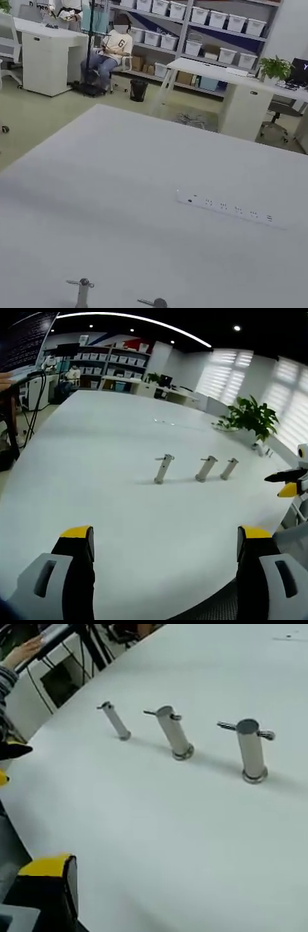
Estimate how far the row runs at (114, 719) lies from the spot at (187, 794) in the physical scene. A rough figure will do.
0.16 meters
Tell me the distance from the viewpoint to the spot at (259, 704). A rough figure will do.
0.28 meters
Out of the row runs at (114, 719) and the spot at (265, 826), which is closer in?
the spot at (265, 826)
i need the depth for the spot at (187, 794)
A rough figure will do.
0.24 meters
